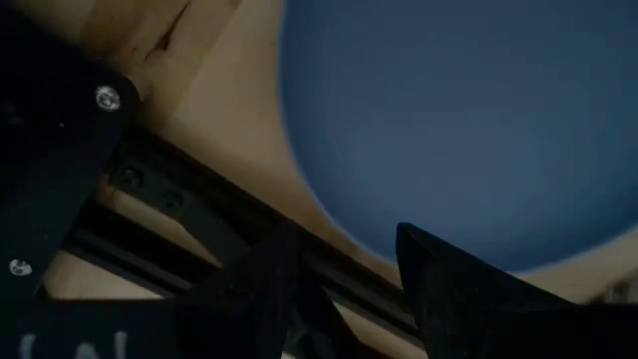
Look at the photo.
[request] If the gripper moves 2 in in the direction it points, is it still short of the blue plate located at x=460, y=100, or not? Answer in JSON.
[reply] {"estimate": true}
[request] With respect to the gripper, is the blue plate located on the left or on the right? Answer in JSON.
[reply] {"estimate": "right"}
